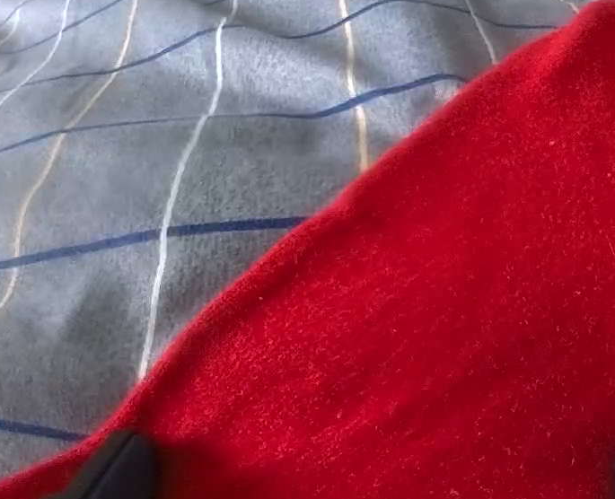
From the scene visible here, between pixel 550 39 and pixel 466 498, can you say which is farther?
pixel 550 39

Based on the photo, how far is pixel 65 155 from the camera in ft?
0.554

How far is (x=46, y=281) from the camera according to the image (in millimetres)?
134

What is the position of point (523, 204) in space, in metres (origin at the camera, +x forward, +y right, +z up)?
(0.120, 0.049, 0.011)

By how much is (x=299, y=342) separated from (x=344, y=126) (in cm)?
7.3

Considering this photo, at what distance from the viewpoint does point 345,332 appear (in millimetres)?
109

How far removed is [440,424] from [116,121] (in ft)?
0.468

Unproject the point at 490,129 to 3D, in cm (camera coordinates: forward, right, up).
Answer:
(13.2, 4.6, 3.1)

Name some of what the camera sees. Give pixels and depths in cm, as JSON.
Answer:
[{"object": "bedcover", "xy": [122, 65], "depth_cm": 20.8}]

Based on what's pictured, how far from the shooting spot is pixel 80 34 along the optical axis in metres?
0.238

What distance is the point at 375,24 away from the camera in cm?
18.3

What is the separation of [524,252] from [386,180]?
0.116ft

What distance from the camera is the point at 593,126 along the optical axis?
13.1cm

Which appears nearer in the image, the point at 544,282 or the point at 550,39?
the point at 544,282

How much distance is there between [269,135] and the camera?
158 millimetres

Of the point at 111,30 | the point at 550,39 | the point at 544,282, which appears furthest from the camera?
the point at 111,30

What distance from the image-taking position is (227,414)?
0.105 m

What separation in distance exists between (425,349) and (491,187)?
0.044 meters
